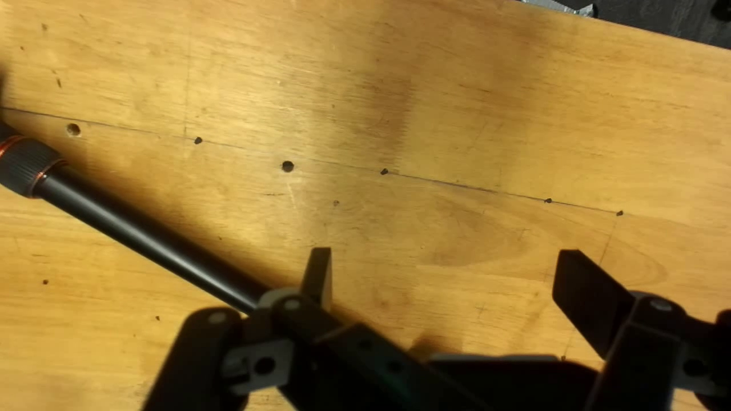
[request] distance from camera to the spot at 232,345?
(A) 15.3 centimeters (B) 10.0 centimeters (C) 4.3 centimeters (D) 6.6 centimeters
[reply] (B) 10.0 centimeters
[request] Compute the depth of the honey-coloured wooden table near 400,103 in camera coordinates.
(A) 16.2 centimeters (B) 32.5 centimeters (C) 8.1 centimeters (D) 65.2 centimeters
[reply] (B) 32.5 centimeters
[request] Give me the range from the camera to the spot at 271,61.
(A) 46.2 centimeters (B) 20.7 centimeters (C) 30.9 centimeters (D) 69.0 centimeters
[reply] (C) 30.9 centimeters
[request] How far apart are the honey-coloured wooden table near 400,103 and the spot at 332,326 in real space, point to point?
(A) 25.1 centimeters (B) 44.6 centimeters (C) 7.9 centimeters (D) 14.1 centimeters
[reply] (A) 25.1 centimeters
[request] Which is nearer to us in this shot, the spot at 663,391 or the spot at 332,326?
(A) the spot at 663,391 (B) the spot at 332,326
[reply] (A) the spot at 663,391
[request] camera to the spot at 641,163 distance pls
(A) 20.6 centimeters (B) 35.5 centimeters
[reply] (B) 35.5 centimeters
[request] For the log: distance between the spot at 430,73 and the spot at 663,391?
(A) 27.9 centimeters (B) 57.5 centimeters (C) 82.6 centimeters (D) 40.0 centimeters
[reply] (A) 27.9 centimeters
